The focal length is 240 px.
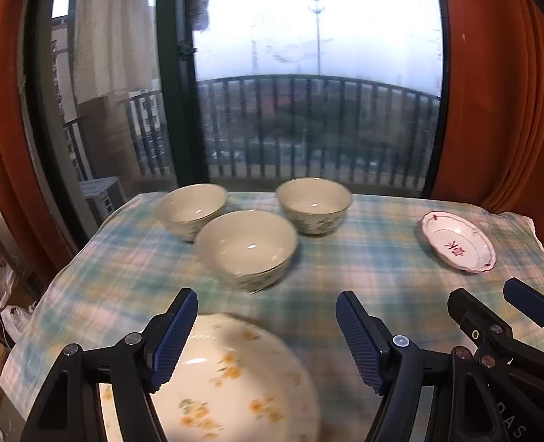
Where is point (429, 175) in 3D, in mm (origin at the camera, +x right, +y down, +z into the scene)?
(482, -144, 597)

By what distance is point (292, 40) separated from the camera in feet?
1.518

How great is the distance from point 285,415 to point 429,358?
15.2 cm

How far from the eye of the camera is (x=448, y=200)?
0.488 meters

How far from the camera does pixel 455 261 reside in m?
0.317

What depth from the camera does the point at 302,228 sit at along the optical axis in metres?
0.362

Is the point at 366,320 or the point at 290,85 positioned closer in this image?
the point at 366,320

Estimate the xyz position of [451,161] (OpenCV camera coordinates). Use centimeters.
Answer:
(43.8, -15.0, 43.6)

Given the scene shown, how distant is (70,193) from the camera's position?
0.865m

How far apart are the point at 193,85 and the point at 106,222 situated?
0.429m

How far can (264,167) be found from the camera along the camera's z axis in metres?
0.693

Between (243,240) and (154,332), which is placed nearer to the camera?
(154,332)

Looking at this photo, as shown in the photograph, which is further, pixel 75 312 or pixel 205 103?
pixel 205 103

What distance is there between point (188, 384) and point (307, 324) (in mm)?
152

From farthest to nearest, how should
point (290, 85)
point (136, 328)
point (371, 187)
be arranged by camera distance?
1. point (371, 187)
2. point (290, 85)
3. point (136, 328)

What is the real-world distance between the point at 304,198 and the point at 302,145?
0.276 meters

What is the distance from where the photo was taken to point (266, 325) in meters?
0.258

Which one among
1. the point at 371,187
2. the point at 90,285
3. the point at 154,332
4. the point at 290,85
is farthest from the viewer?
the point at 371,187

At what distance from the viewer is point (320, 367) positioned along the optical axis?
0.693ft

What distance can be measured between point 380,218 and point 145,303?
0.439 metres

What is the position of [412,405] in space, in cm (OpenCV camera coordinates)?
(3.9, 4.9, 4.0)

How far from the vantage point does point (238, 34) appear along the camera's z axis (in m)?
0.465

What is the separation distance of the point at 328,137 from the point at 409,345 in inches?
24.42
